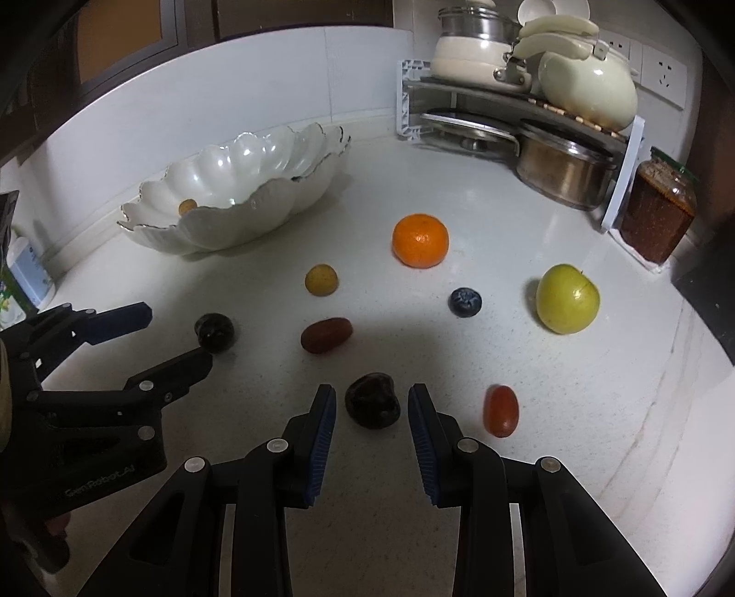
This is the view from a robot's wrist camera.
**Question:** 6 cm of clearance, enough for the orange fruit @ column 419, row 235? Return a boolean.
**Answer:** True

**Question:** The white scalloped bowl @ column 248, row 185 — depth?
**Answer:** 33.8 cm

**Question:** how far between the orange fruit @ column 419, row 235 and the blueberry @ column 465, row 301
**Answer:** 5.9 cm

